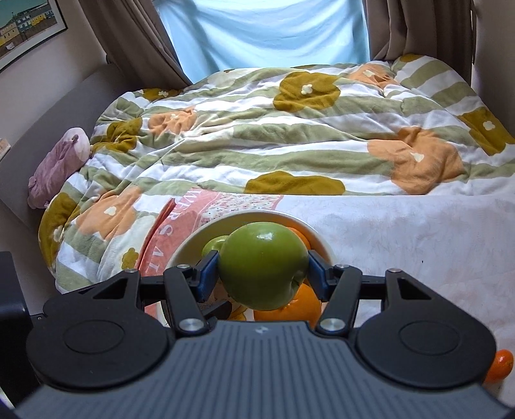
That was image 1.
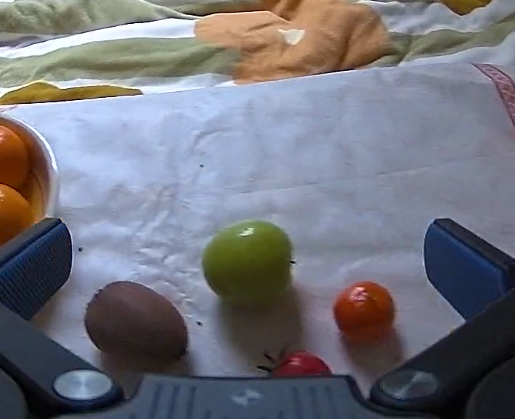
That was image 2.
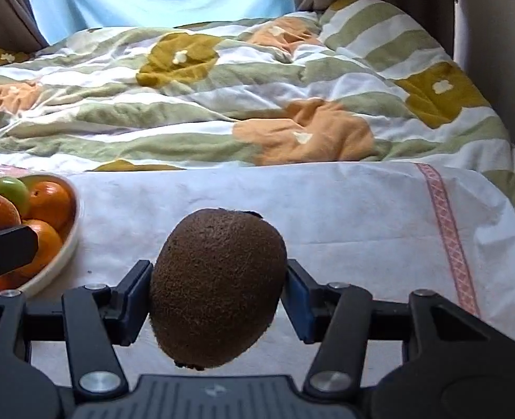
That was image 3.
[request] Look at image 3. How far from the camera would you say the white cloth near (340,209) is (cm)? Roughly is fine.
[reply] 40
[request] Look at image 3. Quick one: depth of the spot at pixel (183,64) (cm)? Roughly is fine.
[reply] 99
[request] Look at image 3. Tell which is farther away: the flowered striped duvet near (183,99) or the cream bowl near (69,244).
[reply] flowered striped duvet
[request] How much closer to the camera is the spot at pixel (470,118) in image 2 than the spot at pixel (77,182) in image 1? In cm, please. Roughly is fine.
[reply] 32
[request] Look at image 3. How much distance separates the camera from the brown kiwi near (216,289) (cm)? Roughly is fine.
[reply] 11
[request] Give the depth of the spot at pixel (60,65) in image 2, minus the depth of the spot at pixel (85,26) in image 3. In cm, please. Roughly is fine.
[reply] -71
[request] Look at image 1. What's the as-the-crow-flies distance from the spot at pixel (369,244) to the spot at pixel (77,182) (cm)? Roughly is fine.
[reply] 100
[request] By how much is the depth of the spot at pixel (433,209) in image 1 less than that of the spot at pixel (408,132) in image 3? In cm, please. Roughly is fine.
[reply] 49
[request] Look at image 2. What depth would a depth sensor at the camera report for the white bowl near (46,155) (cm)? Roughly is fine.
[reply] 39
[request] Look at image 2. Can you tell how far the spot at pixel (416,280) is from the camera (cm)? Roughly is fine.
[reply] 36
